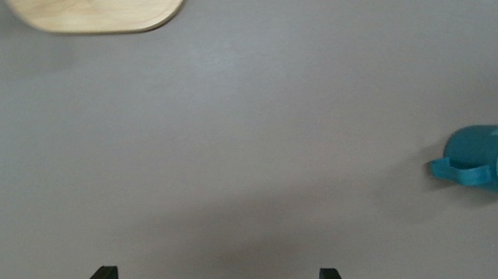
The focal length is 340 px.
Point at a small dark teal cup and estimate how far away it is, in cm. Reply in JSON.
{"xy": [480, 155], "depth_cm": 35.4}
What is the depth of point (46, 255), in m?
0.426
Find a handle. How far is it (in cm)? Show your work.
Location: (475, 177)
Edges: (431, 166), (491, 178)
Span in the image = sqrt((491 - 431)^2 + (178 - 166)^2) = 61 px
True span: about 6.5 cm
Distance from the camera = focal length * true span / span in the image = 340 * 6.5 / 61 = 36.2 cm
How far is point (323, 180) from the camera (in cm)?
42.4
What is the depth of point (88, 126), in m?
0.416
